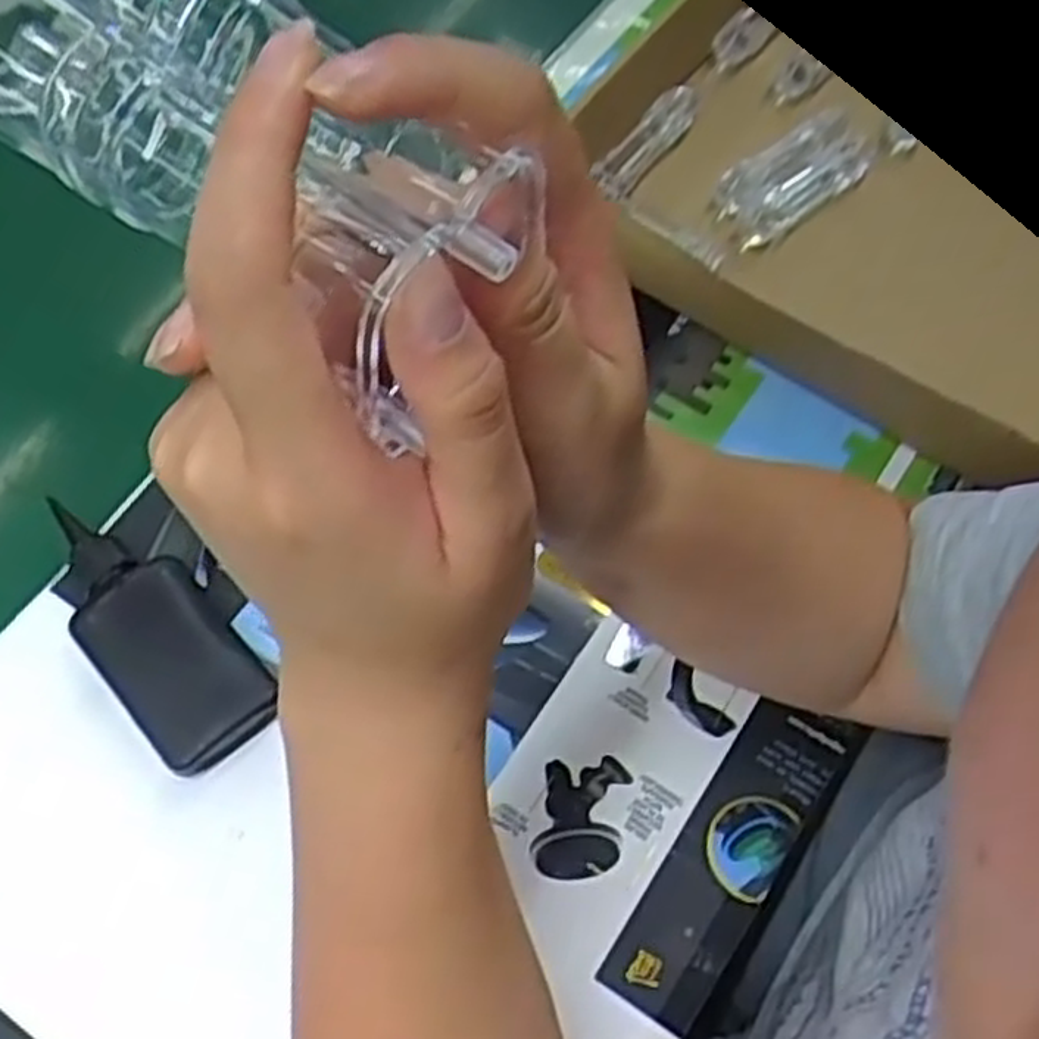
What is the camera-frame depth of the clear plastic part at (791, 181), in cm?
58.2
